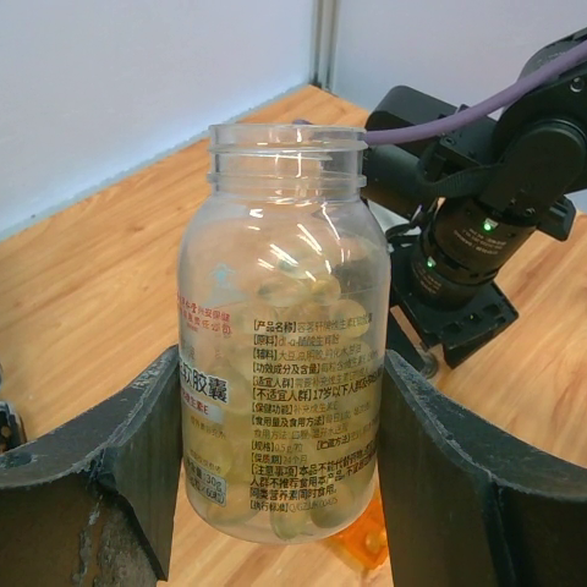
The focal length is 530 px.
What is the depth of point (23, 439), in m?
0.400
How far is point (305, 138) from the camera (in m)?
0.105
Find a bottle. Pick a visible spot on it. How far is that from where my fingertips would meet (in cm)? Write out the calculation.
Where the fingertips would meet: at (284, 360), depth ≈ 14.9 cm
Bottle: at (285, 269), depth ≈ 10.5 cm
Ahead = object depth - fingertip depth = 10.5 - 14.9 = -4.4 cm
Right of the fingertips ≈ 0.1 cm
Down from the fingertips ≈ -2.3 cm
Distance = sqrt(ahead^2 + right^2 + down^2) = sqrt((-4.4)^2 + 0.1^2 + (-2.3)^2) = 5.0 cm
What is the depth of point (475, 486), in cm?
7.2
